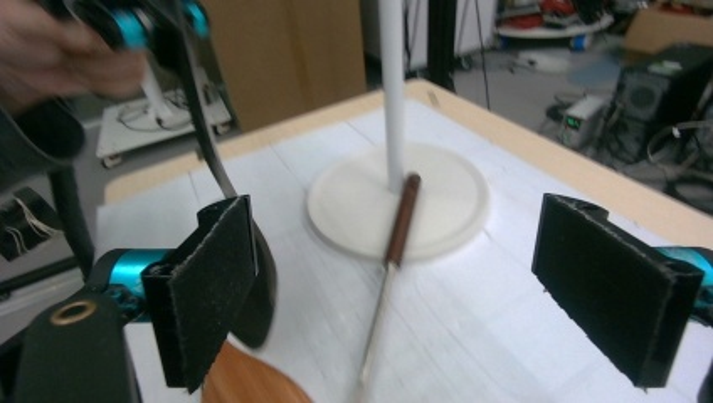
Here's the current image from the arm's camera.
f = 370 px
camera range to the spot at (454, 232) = 364mm
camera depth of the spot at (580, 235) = 83mm
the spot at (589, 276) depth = 81mm
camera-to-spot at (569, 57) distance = 2305mm
